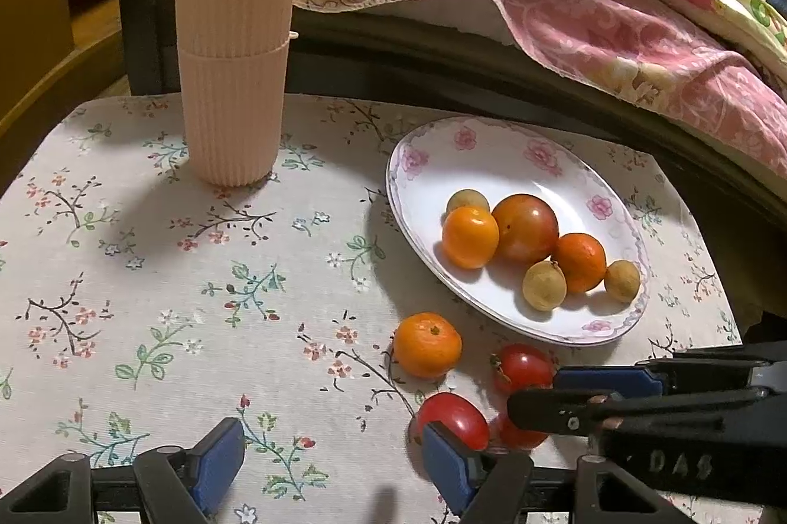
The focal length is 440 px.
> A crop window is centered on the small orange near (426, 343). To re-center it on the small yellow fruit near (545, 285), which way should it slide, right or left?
right
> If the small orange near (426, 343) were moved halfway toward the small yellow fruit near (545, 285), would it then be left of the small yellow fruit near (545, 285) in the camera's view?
yes
